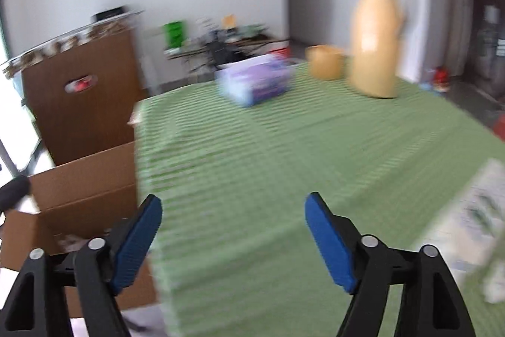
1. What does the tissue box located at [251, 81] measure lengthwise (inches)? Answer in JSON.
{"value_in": 6.8}
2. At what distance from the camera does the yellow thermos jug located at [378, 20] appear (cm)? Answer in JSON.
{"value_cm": 40.1}
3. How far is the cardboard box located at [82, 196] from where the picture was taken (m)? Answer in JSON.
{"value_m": 0.389}
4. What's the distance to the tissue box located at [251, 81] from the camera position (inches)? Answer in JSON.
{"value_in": 17.9}
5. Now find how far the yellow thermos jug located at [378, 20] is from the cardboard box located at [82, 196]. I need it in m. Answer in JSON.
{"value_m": 0.746}
